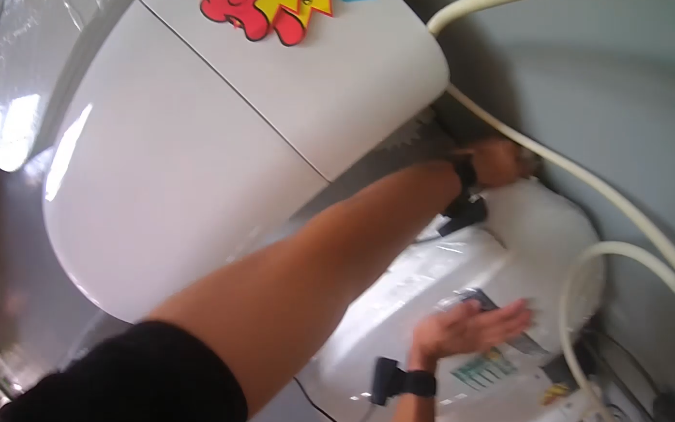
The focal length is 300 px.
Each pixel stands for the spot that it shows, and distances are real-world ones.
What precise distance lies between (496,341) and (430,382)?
0.417 ft

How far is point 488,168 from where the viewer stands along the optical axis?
14.87 inches

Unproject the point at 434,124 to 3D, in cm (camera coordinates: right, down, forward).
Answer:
(25.6, -23.8, 74.8)

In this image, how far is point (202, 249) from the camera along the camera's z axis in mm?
363

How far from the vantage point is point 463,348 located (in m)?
0.383

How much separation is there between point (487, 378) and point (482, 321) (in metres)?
0.237

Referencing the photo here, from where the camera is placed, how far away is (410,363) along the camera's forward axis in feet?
1.222

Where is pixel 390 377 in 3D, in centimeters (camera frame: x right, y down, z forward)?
(7.5, 23.2, 36.7)

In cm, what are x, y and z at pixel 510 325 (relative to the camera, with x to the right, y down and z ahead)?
(25.8, 16.2, 36.4)

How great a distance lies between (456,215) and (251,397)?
299mm

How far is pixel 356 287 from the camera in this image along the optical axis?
0.769 ft

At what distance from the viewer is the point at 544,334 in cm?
38.2

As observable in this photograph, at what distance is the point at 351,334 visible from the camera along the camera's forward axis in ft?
1.477

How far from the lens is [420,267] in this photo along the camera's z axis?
40.1cm

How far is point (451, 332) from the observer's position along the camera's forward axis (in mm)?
369

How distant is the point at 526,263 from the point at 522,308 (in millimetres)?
77
